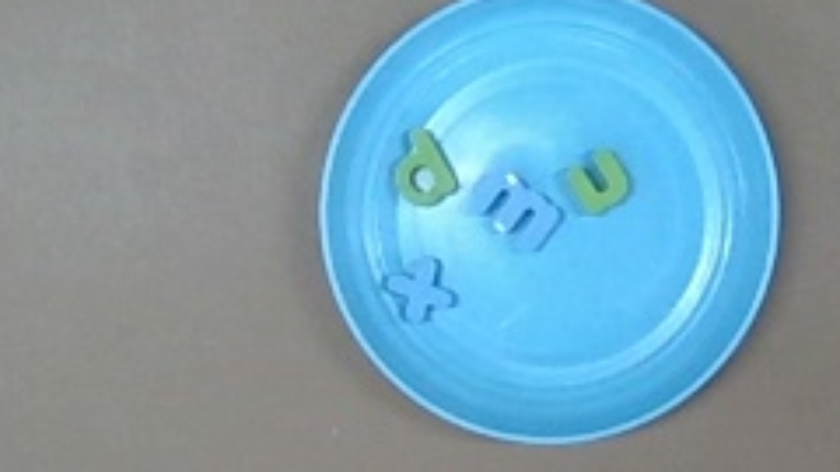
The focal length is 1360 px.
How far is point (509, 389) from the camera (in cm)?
61.6
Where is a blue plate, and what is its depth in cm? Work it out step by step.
Pixel: (551, 187)
Edge pixels: (323, 213), (778, 213)
Size in pixels = 778 − 323 = 455 px
True size ≈ 20.0 cm
Distance from the camera = focal length × true size ÷ size in pixels = 1360 × 20.0 ÷ 455 = 59.8 cm
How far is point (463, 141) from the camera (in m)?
0.608
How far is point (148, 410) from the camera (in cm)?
63.2
